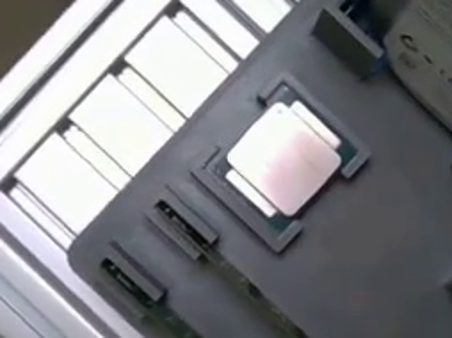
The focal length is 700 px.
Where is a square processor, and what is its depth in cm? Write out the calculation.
Position in the image: (283, 159)
Opposite edges: (249, 197), (319, 121)
Size in the image = sqrt((319 - 249)**2 + (197 - 121)**2) = 103 px
Physical size ~ 4.8 cm
Distance from the camera = focal length * physical size / size in the image = 700 * 4.8 / 103 = 32.6 cm
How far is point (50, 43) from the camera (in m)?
0.347
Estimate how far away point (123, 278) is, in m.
0.319
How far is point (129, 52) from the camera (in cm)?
34.8
